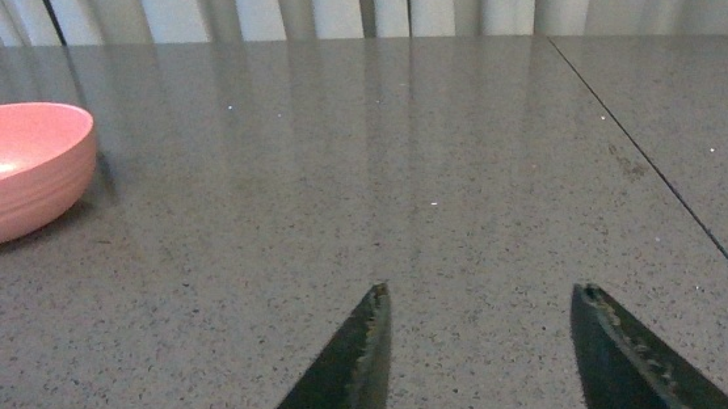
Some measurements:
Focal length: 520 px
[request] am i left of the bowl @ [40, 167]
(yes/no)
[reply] no
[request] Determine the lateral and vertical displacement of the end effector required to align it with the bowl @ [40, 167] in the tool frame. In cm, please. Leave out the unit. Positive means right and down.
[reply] [-22.6, 7.2]
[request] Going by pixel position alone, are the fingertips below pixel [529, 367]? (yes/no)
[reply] no
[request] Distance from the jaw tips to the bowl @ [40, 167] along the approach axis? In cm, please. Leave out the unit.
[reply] 18.3
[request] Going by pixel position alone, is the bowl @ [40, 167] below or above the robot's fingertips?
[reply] above
